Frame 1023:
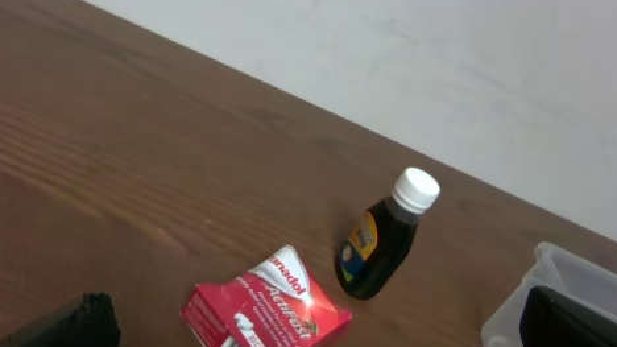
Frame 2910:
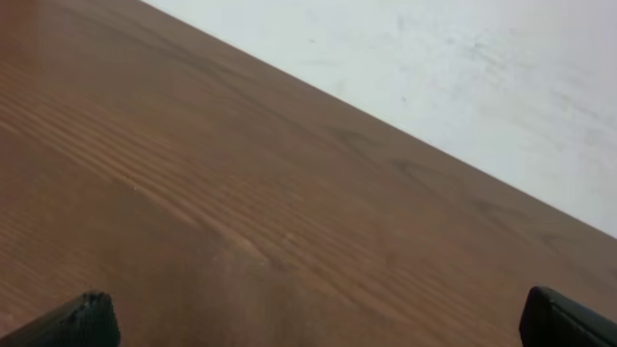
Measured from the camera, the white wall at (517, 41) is 525 millimetres away.
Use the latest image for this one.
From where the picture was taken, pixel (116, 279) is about 274 millimetres away.
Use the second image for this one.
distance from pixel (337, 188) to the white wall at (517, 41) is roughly 302 millimetres
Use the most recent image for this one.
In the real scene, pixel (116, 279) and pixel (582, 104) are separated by 565 millimetres, point to point.
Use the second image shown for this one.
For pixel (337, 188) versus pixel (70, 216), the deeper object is pixel (337, 188).
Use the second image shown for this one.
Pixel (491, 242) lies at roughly 479 millimetres from the camera.
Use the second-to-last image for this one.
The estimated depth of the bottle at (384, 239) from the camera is 321 millimetres.
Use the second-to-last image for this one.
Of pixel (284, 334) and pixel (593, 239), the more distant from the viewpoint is pixel (593, 239).
